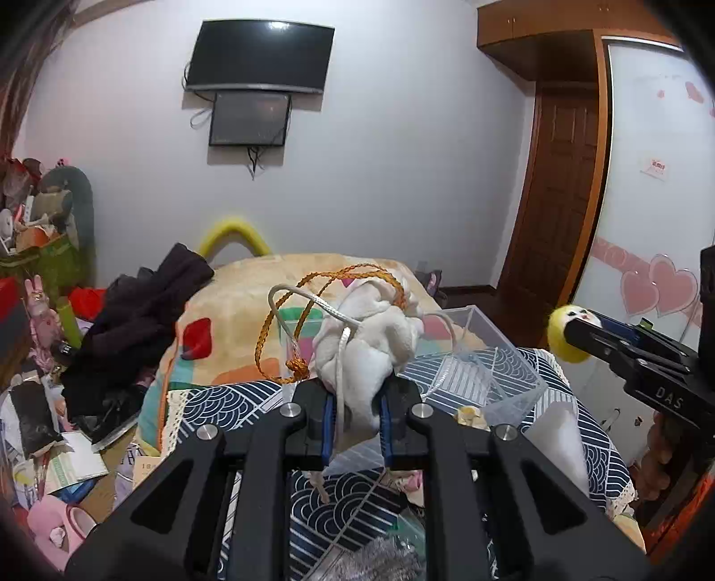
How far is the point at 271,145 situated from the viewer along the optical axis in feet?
3.899

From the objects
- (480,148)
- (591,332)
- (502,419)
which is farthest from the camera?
(480,148)

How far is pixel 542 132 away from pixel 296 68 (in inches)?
73.95

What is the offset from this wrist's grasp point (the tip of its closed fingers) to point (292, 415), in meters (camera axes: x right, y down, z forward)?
(-0.020, 0.004, -0.054)

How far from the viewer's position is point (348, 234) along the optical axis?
1.639m

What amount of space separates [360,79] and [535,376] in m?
1.604

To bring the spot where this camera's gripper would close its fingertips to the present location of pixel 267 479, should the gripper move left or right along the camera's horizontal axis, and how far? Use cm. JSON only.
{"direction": "left", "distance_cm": 2.1}

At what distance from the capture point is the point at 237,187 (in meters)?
1.275

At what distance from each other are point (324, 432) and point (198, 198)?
1497 mm

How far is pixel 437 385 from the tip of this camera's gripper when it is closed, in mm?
228

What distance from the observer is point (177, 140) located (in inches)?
40.36

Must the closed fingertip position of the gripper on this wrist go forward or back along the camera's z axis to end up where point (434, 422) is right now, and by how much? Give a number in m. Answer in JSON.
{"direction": "back", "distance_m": 0.058}

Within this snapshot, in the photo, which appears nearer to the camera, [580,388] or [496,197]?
[580,388]

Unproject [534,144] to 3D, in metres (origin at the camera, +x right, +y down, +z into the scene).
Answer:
(1.445, -1.176, 1.671)

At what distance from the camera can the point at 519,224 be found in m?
1.978

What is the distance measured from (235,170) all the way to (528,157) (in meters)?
2.176

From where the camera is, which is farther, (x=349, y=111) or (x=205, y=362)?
(x=349, y=111)

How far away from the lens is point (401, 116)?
139.9 centimetres

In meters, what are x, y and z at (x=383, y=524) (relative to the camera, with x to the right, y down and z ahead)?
(0.022, 0.205, 0.173)

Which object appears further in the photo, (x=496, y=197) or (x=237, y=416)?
(x=496, y=197)

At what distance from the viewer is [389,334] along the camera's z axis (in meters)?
0.099

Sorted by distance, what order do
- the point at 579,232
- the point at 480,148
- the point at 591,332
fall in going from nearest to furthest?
the point at 591,332 → the point at 579,232 → the point at 480,148

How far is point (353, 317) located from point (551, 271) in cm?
217.8

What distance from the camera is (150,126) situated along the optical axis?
918 mm

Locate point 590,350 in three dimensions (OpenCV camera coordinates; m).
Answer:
(0.149, 0.040, 0.126)

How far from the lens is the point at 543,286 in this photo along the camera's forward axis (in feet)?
5.835

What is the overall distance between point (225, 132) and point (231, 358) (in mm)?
1134
